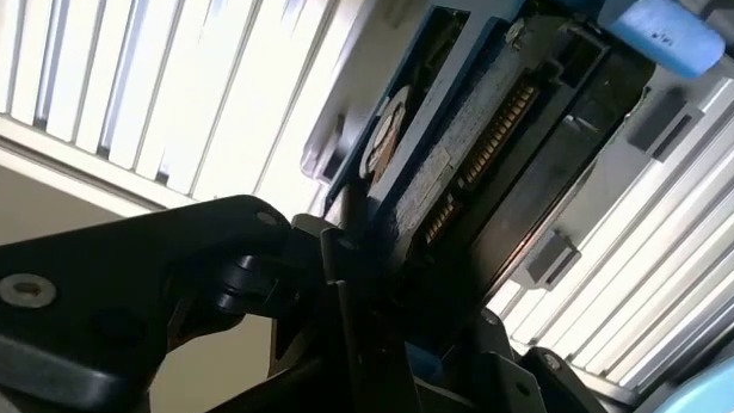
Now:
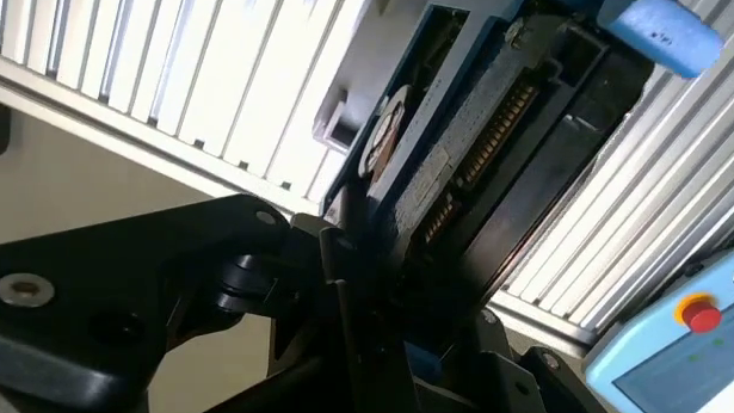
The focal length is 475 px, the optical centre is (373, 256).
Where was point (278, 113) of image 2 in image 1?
[258, 144]
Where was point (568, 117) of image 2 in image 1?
moved
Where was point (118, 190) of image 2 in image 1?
hidden
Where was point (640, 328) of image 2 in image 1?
[697, 394]
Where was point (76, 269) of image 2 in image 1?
on the gripper
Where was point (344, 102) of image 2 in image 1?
[340, 130]
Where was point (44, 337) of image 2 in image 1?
on the gripper
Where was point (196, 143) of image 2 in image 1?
[159, 179]
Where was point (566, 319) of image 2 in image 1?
[603, 377]
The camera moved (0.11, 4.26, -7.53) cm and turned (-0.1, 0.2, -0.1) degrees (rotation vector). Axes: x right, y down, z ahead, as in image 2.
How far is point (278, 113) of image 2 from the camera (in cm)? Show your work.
Match in image 1: (258, 144)
Lens distortion: small
Corrected for the turn = (258, 144) rotated by (0.1, -0.2, 0.1) degrees = (256, 143)
Shift in y = 143 - 113 = 30 px
Pixels from centre = 143 - 256 = -113 px
Depth = (focal length * move down - pixels from centre * move ahead) / shift = (475 * 4.26 - (-113) * (-7.53)) / 30 = (2023.5 - 850.89) / 30 = 1172.61 / 30 = 39.1 cm
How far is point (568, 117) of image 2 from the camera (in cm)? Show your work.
Match in image 1: it moved, so can't triangulate
Estimated depth ~ 9.7 cm
